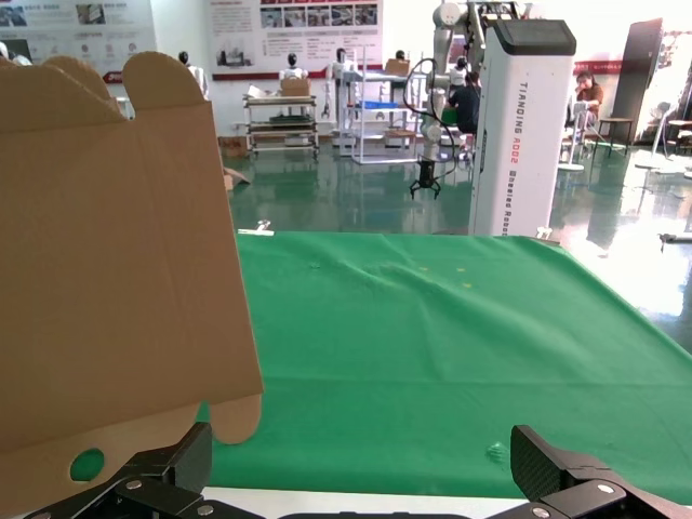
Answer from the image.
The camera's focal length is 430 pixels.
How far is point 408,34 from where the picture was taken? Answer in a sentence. It's about 476 centimetres away.
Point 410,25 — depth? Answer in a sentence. The camera is 473 centimetres from point 410,25.
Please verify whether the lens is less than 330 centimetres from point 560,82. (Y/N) Y
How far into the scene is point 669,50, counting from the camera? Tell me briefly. Depth: 411 centimetres.
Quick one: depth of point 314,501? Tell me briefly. Maybe 29 centimetres.
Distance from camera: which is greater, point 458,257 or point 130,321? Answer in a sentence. Point 458,257 is the farther one.
